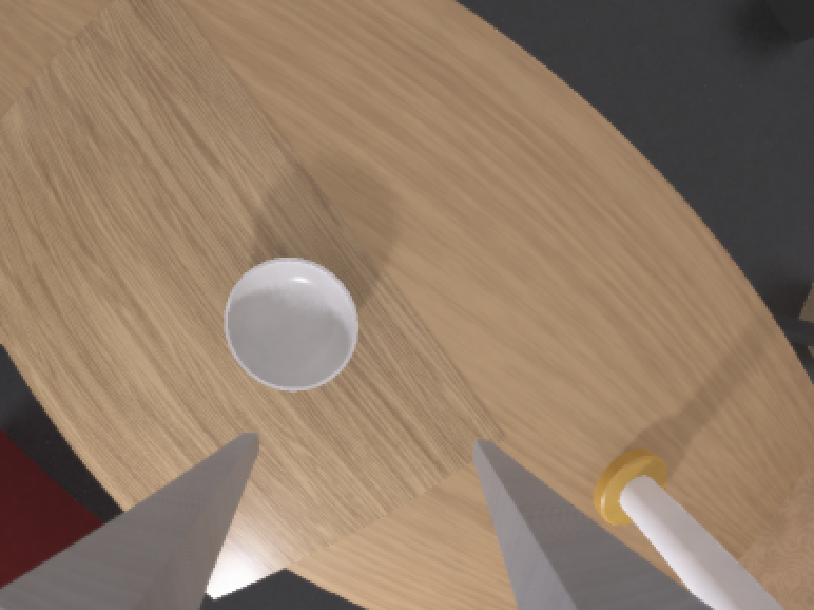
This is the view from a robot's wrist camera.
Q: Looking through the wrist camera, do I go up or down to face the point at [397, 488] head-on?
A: down
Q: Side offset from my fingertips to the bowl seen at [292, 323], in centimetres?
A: left 6.7 cm
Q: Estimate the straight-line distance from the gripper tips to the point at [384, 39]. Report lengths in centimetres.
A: 33.9 cm
